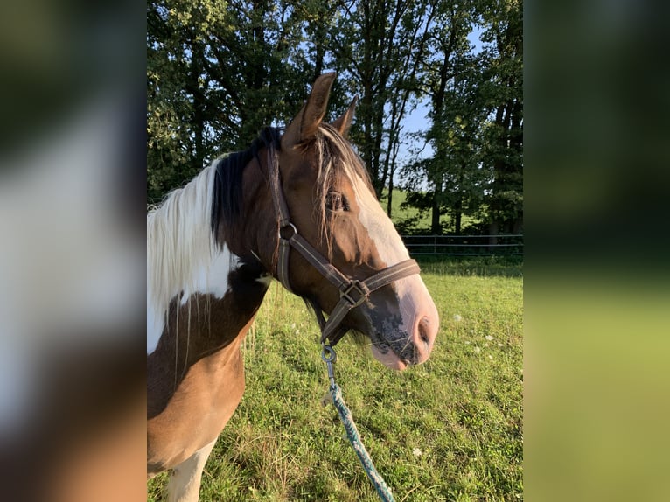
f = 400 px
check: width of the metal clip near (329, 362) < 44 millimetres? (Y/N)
Y

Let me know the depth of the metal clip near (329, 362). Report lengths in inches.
The metal clip near (329, 362) sits about 31.9 inches away.

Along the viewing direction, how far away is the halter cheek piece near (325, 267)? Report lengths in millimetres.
Roughly 761 millimetres from the viewpoint.

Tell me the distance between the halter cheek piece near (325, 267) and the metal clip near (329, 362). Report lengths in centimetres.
Approximately 20.2 centimetres.

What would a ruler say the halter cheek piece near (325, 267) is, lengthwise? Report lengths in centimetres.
I'd say 34.3 centimetres.

